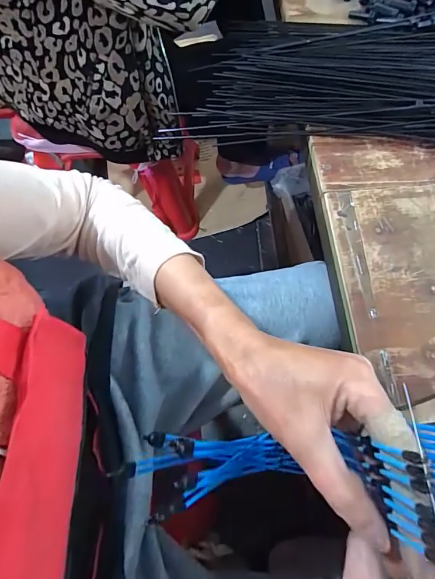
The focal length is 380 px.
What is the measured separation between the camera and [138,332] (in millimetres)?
450

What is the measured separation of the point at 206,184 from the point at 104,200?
87.7cm

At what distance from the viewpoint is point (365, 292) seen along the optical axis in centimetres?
35.5

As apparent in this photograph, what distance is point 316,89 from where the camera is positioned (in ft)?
1.31

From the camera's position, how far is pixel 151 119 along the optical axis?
66.3 cm

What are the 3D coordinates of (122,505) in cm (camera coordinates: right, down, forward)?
(-8.7, 19.3, 43.4)

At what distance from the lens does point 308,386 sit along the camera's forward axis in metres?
0.24

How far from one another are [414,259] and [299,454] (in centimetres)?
22.9

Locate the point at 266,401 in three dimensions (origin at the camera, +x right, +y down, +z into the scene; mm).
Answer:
(32, 61, 250)

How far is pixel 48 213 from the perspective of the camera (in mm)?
312

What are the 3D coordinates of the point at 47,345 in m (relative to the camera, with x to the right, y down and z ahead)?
(-0.106, 0.028, 0.265)

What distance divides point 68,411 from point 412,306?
0.967ft

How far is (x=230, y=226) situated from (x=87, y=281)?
750 mm

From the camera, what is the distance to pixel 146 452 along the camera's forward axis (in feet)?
1.46

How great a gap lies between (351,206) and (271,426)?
24.0cm

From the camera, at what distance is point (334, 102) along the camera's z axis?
39.5 cm

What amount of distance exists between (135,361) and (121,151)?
446 mm

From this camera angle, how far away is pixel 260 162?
3.140 ft
